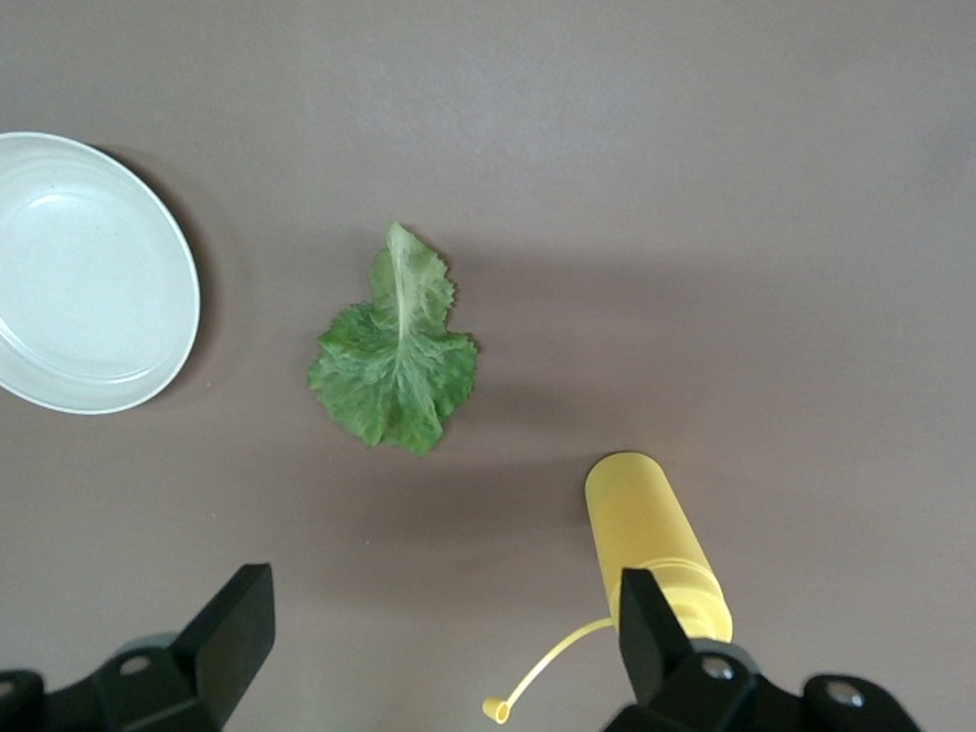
width check, the leaf located at (391, 374) vs 20 cm: is it wider
No.
For my depth test, please say which of the cream-white plate located at (99, 288) and the yellow squeeze bottle located at (642, 529) is the farther object.
The cream-white plate.
Need depth of the leaf located at (391, 374) from the camera. Give it in centimeters.
43.5 cm.
Taking depth into account, what's the distance between the yellow squeeze bottle located at (642, 529) and the cream-white plate located at (99, 288), in centimeters?
42.1 cm.
